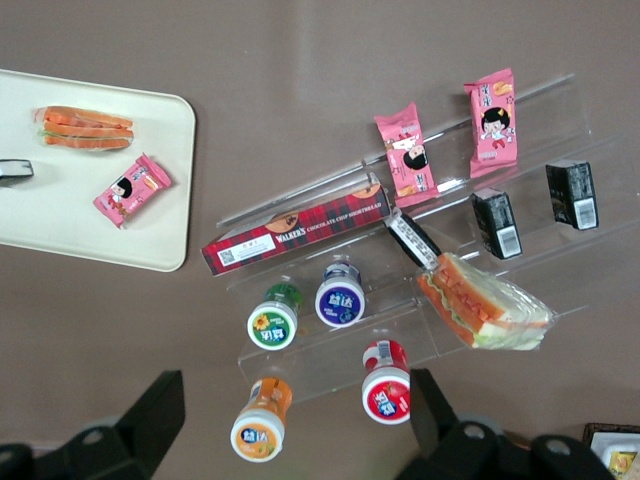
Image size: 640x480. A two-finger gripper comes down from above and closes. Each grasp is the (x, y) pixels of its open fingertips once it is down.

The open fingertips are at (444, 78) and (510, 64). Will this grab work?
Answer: No

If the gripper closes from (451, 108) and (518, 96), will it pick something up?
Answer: Yes

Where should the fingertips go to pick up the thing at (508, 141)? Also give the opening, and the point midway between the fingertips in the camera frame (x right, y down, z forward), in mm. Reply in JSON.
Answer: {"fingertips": [[456, 132], [518, 124]], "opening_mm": 79, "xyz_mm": [211, -145, 498]}

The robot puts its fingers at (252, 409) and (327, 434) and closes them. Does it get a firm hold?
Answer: No

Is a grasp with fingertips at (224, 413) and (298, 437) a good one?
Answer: Yes

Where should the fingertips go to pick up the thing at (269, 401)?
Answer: [[230, 411], [294, 433]]

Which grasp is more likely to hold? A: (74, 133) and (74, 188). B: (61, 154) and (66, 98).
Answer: B

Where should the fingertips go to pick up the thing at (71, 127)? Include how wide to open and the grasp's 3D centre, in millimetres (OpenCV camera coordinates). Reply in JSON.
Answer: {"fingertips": [[62, 152], [67, 100]], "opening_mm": 67, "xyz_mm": [-340, -149, 499]}

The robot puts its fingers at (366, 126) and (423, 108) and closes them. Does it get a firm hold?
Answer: No

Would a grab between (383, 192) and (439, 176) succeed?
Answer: No

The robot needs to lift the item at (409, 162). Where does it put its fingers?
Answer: [[371, 135], [432, 165]]

